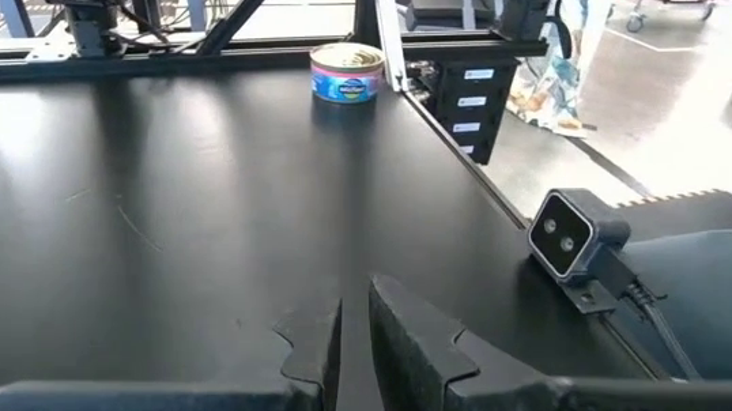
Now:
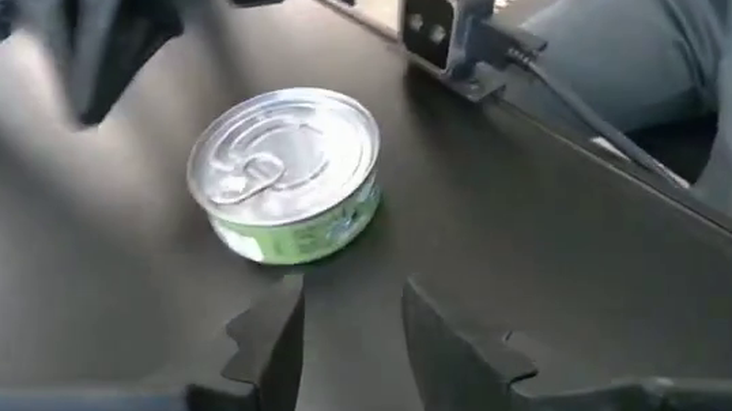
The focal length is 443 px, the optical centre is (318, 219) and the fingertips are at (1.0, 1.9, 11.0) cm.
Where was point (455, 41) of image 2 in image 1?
[581, 257]
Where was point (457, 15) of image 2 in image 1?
[591, 239]
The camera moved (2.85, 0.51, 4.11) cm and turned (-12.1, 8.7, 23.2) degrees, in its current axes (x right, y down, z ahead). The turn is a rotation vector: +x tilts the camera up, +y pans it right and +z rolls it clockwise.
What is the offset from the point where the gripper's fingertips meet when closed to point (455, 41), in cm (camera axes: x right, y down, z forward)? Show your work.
Same point in image 1: (581, 257)
Lens distortion: small
Corrected for the turn = (581, 257) rotated by (12.1, -8.7, -23.2) degrees = (480, 77)
Shift in y = 77 - 41 = 36 px
Pixels from centre = 77 - 219 = -142 px
Depth = (focal length × move down - pixels from centre × move ahead) / shift = (443 × 0.51 - (-142) × 4.11) / 36 = (225.93 - (-583.62)) / 36 = 809.55 / 36 = 22.5 cm
Right of the camera = (x - centre x) × depth / focal length = (455 - 318) × 22.5 / 443 = 7.0 cm
Down from the camera = (y - centre y) × depth / focal length = (41 - 219) × 22.5 / 443 = -9.0 cm
From the fingertips = (right, down, depth) - fingertips = (7.0, -9.0, 22.5) - (1.0, 1.9, 11.0) = (6.0, -10.9, 11.5) cm
Between the fingers? no
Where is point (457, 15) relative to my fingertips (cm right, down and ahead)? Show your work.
Same point in image 1: (591, 239)
Lens distortion: small
Corrected for the turn = (591, 239) rotated by (12.1, -8.7, -23.2) degrees = (483, 56)
Shift in y = 56 - 15 = 41 px
Pixels from centre = 56 - 219 = -163 px
Depth = (focal length × move down - pixels from centre × move ahead) / shift = (443 × 0.51 - (-163) × 4.11) / 41 = (225.93 - (-669.93)) / 41 = 895.86 / 41 = 21.9 cm
Right of the camera = (x - centre x) × depth / focal length = (457 - 318) × 21.9 / 443 = 6.9 cm
Down from the camera = (y - centre y) × depth / focal length = (15 - 219) × 21.9 / 443 = -10.1 cm
From the fingertips = (right, down, depth) - fingertips = (6.9, -10.1, 21.9) - (1.0, 1.9, 11.0) = (5.9, -12.0, 10.9) cm
Between the fingers? no
